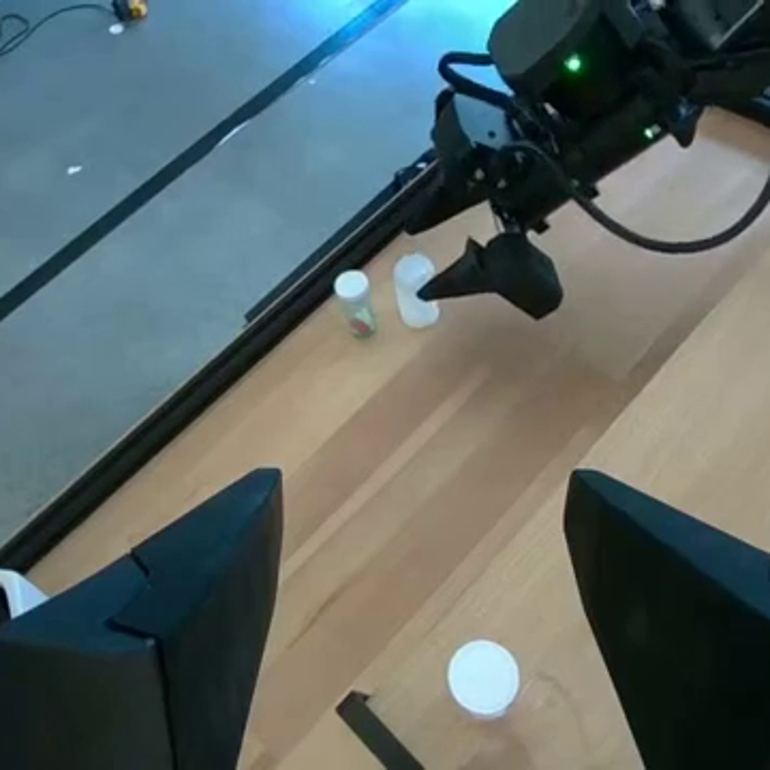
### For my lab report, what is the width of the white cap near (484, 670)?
Side to side, the width of the white cap near (484, 670) is about 2.6 centimeters.

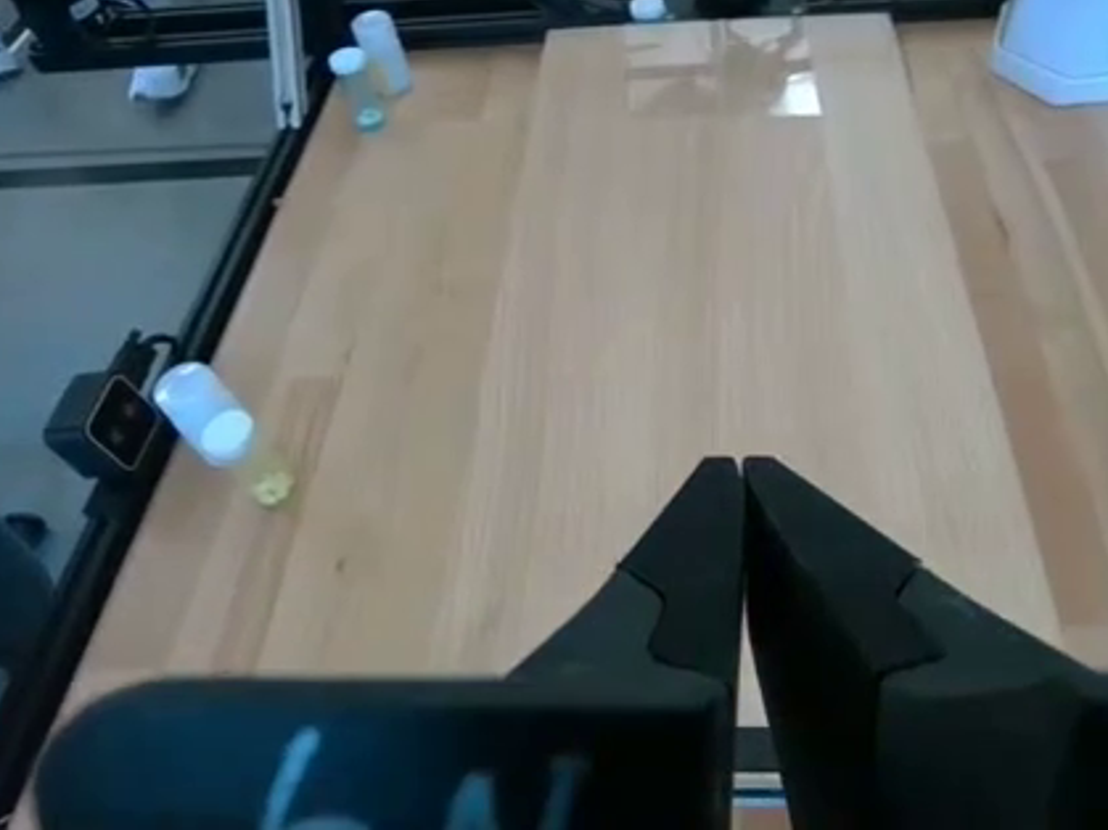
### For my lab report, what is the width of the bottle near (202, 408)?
Side to side, the width of the bottle near (202, 408) is about 3.1 centimeters.

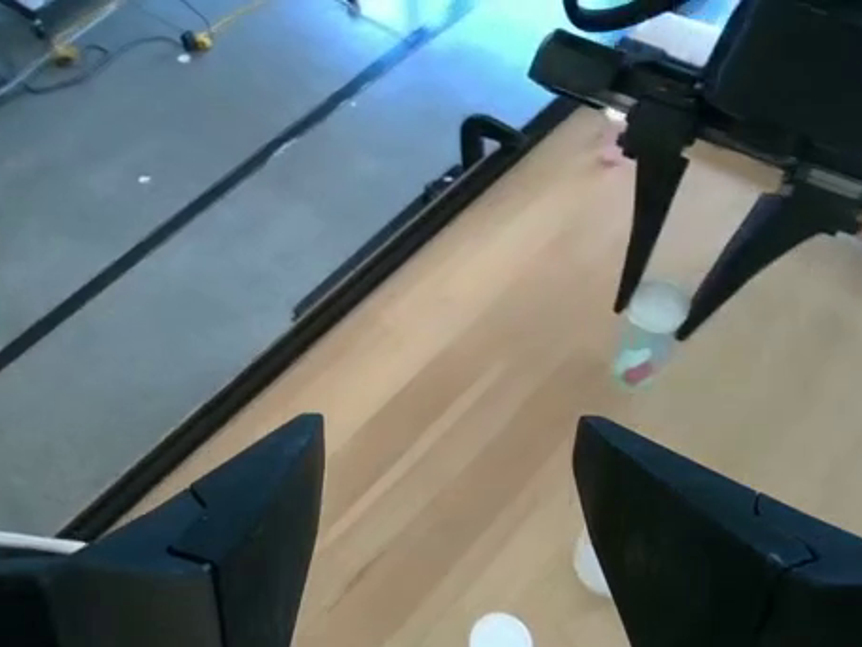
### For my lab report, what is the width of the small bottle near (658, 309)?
Side to side, the width of the small bottle near (658, 309) is about 2.5 centimeters.

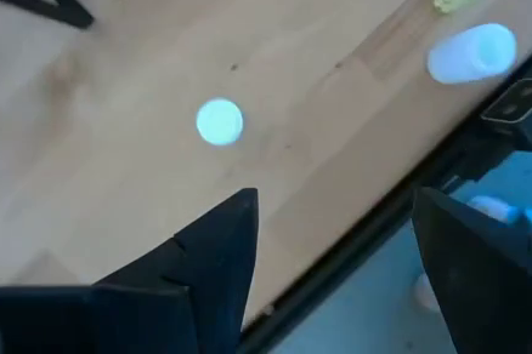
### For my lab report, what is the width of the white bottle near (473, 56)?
Side to side, the width of the white bottle near (473, 56) is about 3.1 centimeters.

